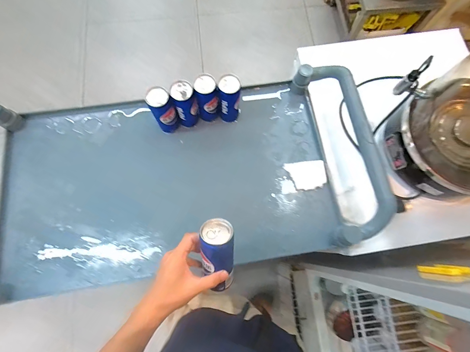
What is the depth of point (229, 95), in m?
0.66
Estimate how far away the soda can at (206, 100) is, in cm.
68.4
